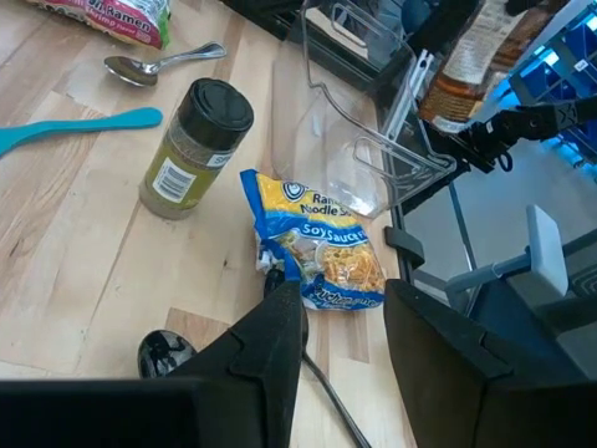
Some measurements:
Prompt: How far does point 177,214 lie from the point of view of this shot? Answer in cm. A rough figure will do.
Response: 32

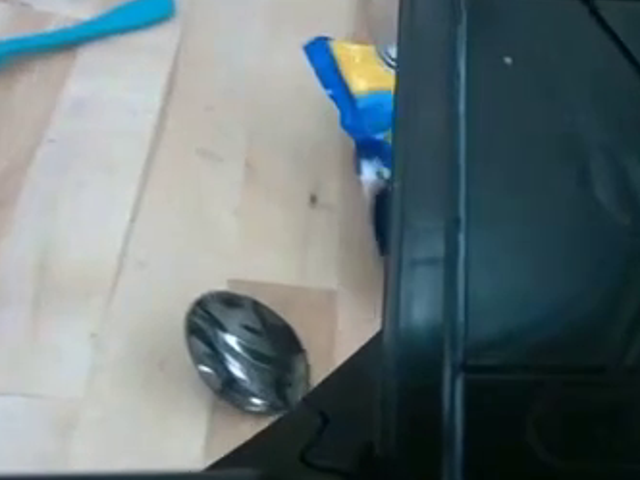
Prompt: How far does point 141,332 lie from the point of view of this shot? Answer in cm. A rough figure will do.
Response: 26

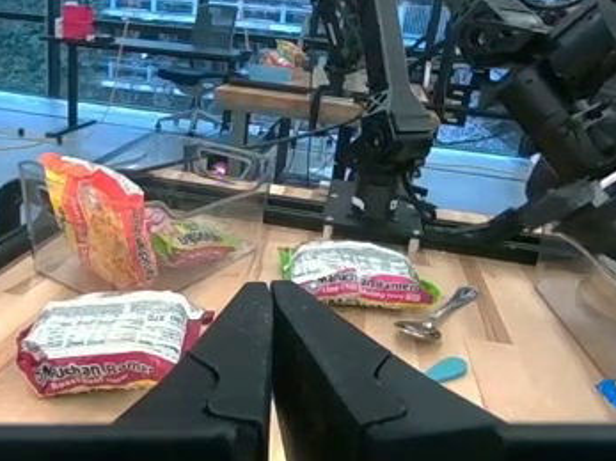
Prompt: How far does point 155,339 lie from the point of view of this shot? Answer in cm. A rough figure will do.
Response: 37

